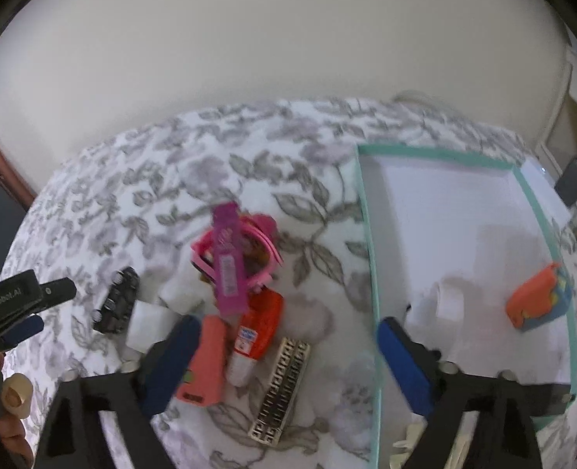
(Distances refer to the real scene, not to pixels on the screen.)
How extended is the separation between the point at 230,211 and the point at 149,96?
45.4 cm

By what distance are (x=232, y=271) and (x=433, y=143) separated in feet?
0.987

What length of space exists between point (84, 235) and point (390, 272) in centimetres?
40.8

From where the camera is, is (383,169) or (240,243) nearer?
(240,243)

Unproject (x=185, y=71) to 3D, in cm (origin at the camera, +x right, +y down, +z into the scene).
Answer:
(-19.7, -32.2, 35.5)

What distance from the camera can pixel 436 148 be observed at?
21.6cm

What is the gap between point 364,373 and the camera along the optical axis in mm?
144

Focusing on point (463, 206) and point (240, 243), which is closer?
point (240, 243)

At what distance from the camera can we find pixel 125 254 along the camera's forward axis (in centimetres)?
23.3

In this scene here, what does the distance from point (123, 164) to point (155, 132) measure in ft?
0.300

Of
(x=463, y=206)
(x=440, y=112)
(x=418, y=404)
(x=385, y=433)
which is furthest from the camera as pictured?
(x=440, y=112)

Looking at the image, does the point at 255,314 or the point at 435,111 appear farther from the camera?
the point at 435,111

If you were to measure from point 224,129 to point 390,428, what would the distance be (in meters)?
0.410

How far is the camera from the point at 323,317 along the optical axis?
0.172 metres

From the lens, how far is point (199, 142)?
330mm

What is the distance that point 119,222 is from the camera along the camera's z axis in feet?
0.874

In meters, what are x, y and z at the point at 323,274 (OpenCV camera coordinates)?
(0.028, 0.032, 0.192)

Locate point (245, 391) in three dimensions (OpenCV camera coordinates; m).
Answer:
(-0.032, 0.115, 0.146)

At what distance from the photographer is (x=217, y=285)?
0.478 ft

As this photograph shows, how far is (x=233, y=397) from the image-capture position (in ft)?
0.474

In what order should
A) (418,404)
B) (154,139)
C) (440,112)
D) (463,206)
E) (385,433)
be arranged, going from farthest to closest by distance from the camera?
(154,139) > (440,112) > (463,206) > (385,433) > (418,404)

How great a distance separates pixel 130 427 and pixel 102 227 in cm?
32.9

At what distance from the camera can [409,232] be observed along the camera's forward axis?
19.7 cm
